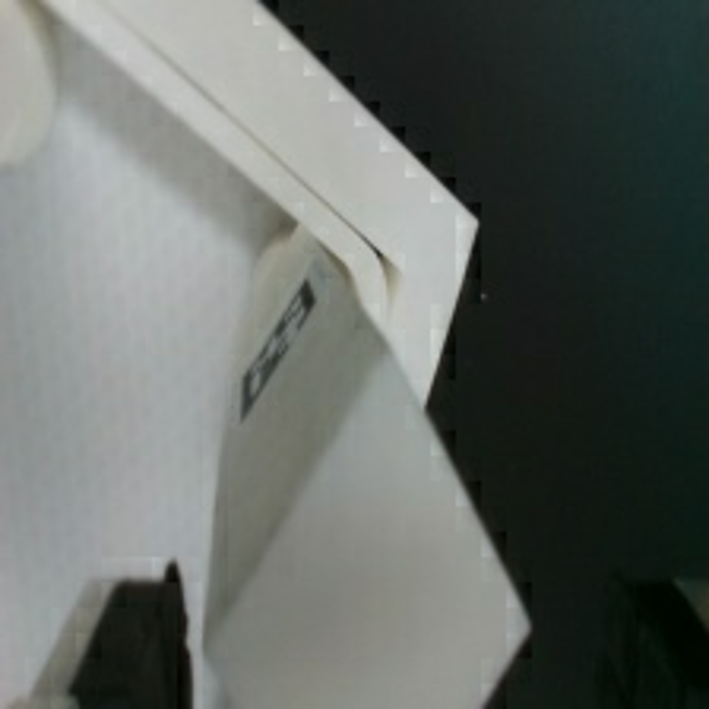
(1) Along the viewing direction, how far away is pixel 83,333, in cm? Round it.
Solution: Close to 17 cm.
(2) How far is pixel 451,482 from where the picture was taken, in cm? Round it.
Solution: I'd estimate 6 cm.
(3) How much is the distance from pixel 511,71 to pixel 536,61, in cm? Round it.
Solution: My estimate is 1 cm.
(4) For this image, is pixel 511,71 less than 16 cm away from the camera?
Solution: No
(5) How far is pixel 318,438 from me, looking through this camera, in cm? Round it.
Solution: Maybe 6 cm.
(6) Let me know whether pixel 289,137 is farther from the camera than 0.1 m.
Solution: Yes
